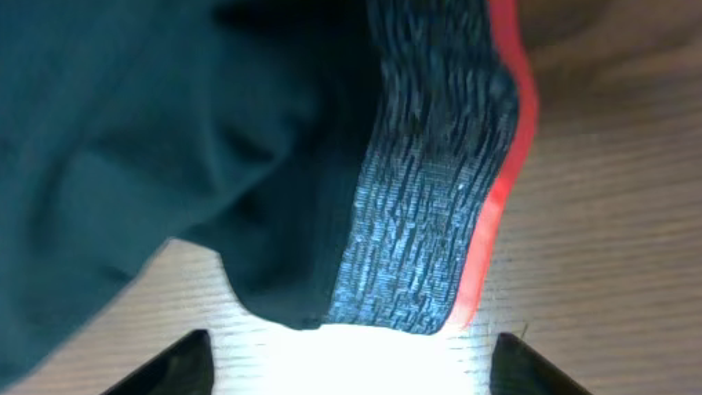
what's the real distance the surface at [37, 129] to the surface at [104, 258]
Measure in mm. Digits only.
57
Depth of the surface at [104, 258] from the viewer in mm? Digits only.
185
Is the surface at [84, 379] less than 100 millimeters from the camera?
No
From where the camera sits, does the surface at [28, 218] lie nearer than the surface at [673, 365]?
No
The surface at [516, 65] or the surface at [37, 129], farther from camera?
surface at [37, 129]
